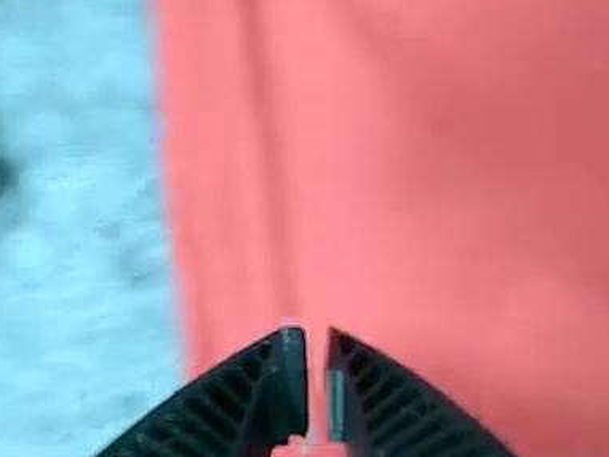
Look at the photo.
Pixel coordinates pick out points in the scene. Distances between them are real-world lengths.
> What distance separates the spot at pixel (x=55, y=50) from the spot at pixel (x=518, y=323)?
About 13.1 centimeters.
> What distance separates the spot at pixel (x=334, y=227) from the spot at pixel (x=362, y=270)?
About 1.3 centimeters.
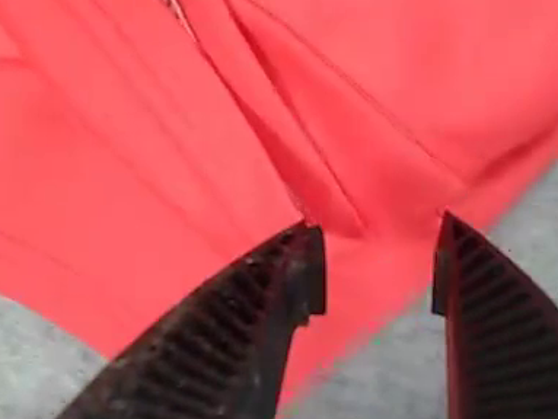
> What distance separates the spot at pixel (x=25, y=64) from the spot at pixel (x=210, y=85)?
About 4.3 centimeters.
> What distance separates the spot at pixel (x=481, y=406) from the spot at pixel (x=431, y=157)?
About 9.2 centimeters.
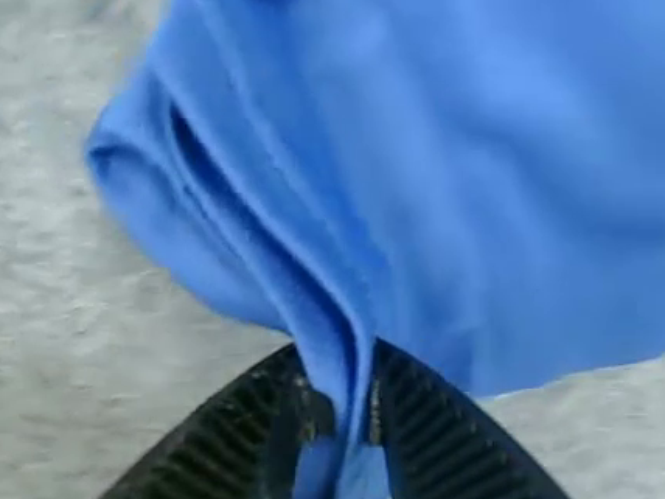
> What distance separates the spot at pixel (x=224, y=33) from the spot at pixel (x=59, y=148)?
About 4.6 centimeters.
> What distance separates the spot at pixel (x=280, y=111) from the spot at pixel (x=95, y=378)?
About 8.8 centimeters.
